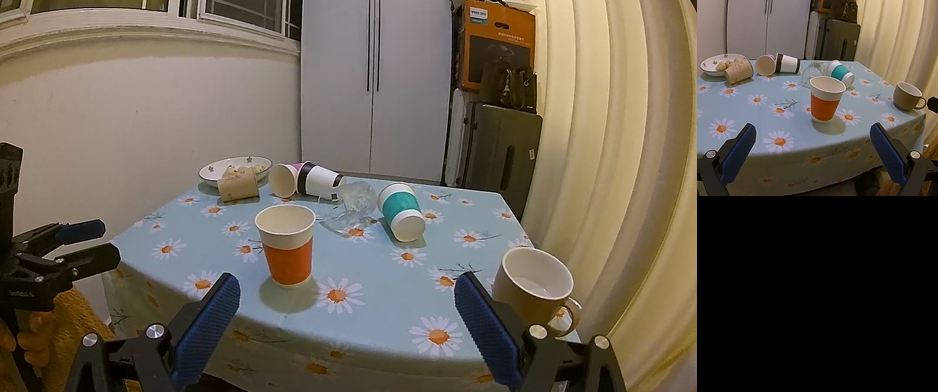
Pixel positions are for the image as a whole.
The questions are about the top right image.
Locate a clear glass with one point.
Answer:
[811,73]

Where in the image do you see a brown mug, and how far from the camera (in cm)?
[907, 96], 38.5 cm

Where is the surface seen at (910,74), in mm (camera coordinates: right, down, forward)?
(701, -161, 896)

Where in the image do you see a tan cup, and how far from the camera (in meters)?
(739, 70), 0.396 meters

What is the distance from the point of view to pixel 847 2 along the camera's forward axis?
3.791 feet

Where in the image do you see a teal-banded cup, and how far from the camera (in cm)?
(839, 73), 48.5 cm

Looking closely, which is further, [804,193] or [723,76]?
[804,193]

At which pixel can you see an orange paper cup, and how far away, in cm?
(826, 99), 28.8 cm

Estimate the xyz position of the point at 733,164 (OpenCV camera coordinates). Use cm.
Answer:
(-5.1, 4.2, 7.0)

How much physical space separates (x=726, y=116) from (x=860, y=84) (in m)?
0.471

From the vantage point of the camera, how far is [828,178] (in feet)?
1.244

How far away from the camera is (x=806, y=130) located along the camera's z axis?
0.305m

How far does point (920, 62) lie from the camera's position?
779 millimetres

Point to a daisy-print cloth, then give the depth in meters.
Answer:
(757, 106), 0.346 meters

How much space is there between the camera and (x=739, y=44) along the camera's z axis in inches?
57.40

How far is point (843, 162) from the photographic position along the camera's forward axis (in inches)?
13.55

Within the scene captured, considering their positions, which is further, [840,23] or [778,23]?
[778,23]

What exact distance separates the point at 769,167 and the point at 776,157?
3.7cm

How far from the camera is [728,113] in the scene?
0.973ft

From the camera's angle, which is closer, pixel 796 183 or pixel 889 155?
pixel 889 155

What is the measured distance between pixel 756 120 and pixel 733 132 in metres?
0.063

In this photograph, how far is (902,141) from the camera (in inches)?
16.49

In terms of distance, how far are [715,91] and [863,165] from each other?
1.736 feet
